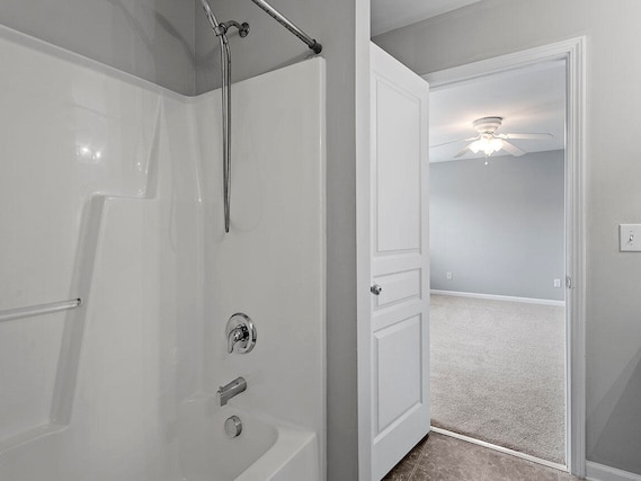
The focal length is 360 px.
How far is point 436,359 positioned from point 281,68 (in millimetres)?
2991

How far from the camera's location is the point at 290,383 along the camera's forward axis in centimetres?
135

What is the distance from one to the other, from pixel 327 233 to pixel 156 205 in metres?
0.74

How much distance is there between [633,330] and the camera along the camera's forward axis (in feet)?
5.55

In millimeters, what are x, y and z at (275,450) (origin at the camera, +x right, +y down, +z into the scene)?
(-150, 701, 1208)

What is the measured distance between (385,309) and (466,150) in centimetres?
361

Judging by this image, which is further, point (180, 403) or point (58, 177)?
point (180, 403)

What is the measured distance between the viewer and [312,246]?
1319 mm

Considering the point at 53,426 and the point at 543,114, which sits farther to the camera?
the point at 543,114

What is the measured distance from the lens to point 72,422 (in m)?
1.22

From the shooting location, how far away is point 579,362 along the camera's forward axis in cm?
179

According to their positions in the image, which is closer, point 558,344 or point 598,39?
point 598,39

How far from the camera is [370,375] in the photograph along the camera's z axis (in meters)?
1.32

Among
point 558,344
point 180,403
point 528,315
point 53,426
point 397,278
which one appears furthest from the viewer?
point 528,315

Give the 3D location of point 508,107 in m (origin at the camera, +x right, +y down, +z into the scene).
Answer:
(2.07, -1.46, 3.95)

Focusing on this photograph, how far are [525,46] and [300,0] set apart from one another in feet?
4.21

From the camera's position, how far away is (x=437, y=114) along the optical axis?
420 centimetres

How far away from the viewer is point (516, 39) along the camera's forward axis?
6.39 feet

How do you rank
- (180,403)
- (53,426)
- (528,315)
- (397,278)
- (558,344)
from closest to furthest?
(53,426) → (180,403) → (397,278) → (558,344) → (528,315)

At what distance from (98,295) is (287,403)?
0.80 meters

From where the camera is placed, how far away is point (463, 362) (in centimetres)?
338

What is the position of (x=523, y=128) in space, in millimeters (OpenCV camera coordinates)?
(2764, -1519, 4901)

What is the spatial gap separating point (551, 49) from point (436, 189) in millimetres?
5453
